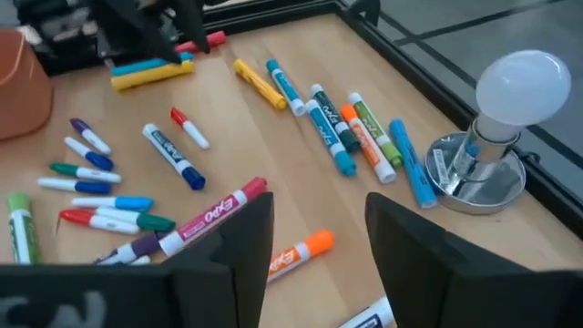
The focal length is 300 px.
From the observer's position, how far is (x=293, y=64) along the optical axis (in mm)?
477

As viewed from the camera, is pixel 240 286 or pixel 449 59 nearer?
pixel 240 286

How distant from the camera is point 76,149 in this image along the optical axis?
0.360 meters

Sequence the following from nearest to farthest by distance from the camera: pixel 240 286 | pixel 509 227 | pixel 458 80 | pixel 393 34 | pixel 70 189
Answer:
pixel 240 286 → pixel 509 227 → pixel 70 189 → pixel 458 80 → pixel 393 34

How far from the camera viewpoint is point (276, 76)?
17.08 inches

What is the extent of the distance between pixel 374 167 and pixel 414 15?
250.1 cm

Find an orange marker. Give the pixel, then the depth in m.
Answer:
(296,255), 0.270 m

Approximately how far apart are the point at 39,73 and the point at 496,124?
550mm

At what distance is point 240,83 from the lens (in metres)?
0.448

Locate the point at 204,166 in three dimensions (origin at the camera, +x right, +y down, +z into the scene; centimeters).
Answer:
(-10.1, 0.3, 35.1)

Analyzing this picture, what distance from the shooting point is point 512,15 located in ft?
7.611

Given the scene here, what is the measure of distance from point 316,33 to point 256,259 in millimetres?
524

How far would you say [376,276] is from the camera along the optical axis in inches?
10.67

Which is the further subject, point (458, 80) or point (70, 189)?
point (458, 80)

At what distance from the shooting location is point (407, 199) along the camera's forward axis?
32.1 centimetres

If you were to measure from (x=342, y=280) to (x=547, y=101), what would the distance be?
8.36 inches

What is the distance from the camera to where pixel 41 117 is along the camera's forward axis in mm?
390

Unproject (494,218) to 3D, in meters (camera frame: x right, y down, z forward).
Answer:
(0.212, 0.057, 0.306)
